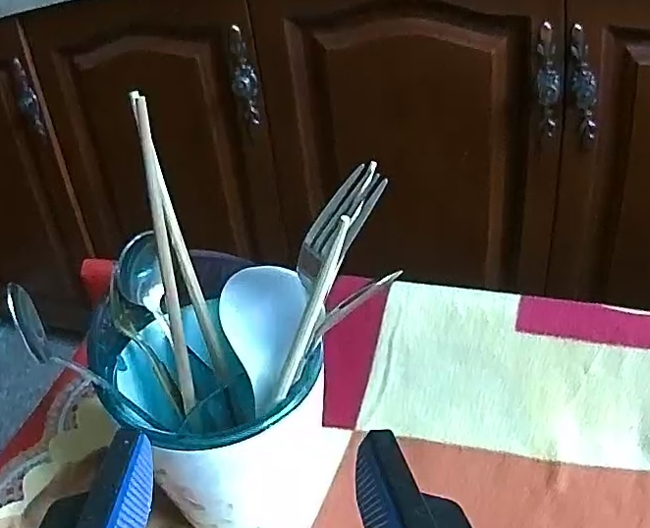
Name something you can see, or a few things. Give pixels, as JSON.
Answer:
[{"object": "teal holder", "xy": [139, 383]}]

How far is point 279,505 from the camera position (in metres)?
0.323

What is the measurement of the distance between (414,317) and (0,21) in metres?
0.844

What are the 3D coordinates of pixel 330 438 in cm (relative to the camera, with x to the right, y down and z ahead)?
(0.5, 11.8, 40.1)

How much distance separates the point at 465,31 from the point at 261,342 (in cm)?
53.7

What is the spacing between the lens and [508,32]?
2.201 feet

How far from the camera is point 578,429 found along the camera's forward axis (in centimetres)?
37.0

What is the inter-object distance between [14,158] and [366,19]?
70.3cm

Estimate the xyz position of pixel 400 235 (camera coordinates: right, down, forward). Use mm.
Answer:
(110, -42, 882)

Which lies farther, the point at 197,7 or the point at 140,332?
the point at 197,7

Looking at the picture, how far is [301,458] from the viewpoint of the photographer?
1.017ft

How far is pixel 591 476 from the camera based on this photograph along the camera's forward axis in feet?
1.144

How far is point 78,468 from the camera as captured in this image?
39.4 centimetres

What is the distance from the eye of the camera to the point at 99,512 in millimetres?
86

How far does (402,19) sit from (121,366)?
56.3 cm

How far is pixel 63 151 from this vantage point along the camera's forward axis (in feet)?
3.187

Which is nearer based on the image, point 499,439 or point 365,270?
point 499,439

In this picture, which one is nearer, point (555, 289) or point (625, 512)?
point (625, 512)
